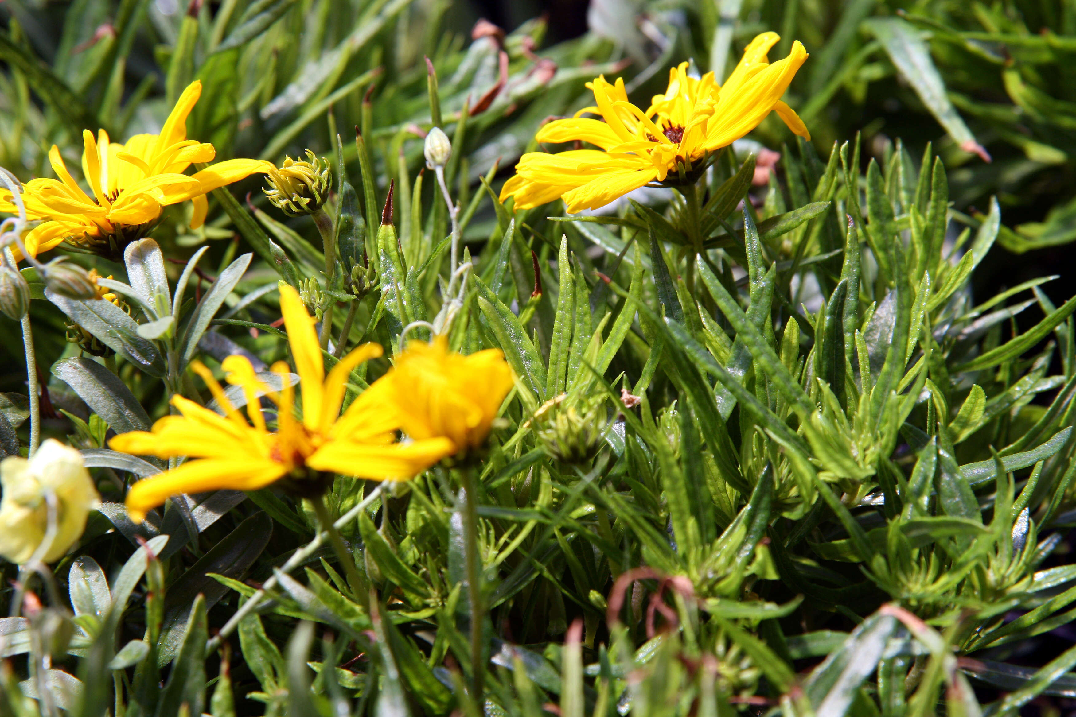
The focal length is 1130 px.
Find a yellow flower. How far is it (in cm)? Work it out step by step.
Location: (290, 440)
Edge pixels: (115, 449), (444, 440)
Size in the image = sqrt((444 - 115)**2 + (449 - 440)**2) = 329 px
Physical size ~ 5.4 cm
Distance from the camera = focal length * physical size / size in the image = 1130 * 5.4 / 329 = 18.5 cm
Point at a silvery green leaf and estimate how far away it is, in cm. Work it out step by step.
Location: (209, 587)
Edge pixels: (157, 660), (265, 514)
Size in the image = sqrt((265 - 157)**2 + (660 - 514)**2) = 182 px
Physical size ~ 3.8 cm
Distance from the camera = focal length * physical size / size in the image = 1130 * 3.8 / 182 = 23.6 cm
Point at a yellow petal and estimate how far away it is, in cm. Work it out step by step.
Location: (199, 482)
Edge pixels: (127, 497), (282, 466)
Size in the image = sqrt((282 - 127)**2 + (497 - 466)**2) = 158 px
Physical size ~ 2.5 cm
Distance from the camera = focal length * physical size / size in the image = 1130 * 2.5 / 158 = 17.9 cm
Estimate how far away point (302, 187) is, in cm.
24.5
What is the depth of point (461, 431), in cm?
17.7
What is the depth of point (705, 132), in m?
0.242
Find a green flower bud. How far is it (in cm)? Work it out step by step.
Location: (570, 428)
Edge pixels: (535, 426), (605, 430)
Size in the image = sqrt((605 - 535)**2 + (430 - 426)**2) = 70 px
Physical size ~ 1.3 cm
Distance from the camera = focal length * physical size / size in the image = 1130 * 1.3 / 70 = 21.0 cm
